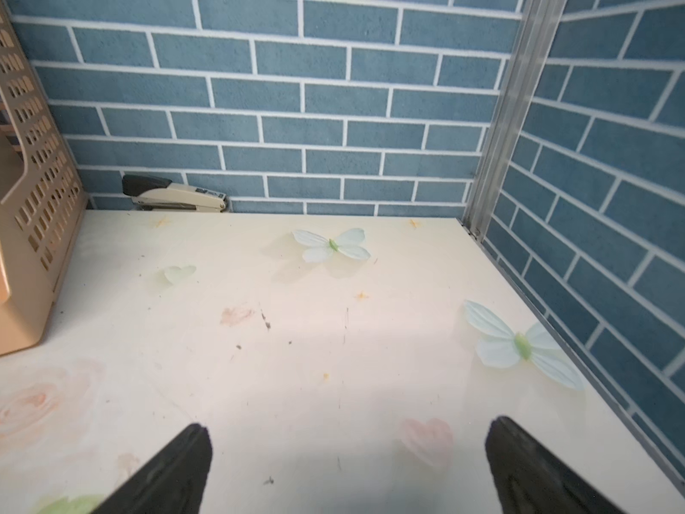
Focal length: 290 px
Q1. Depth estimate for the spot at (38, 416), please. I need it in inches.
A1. 7.6

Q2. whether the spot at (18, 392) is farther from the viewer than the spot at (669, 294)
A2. no

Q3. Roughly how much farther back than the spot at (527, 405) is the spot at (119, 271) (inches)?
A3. 3.4

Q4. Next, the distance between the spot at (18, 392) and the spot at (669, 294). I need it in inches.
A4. 20.6

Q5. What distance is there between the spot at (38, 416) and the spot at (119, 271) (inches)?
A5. 6.3

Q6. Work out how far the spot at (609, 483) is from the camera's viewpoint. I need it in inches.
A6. 7.7

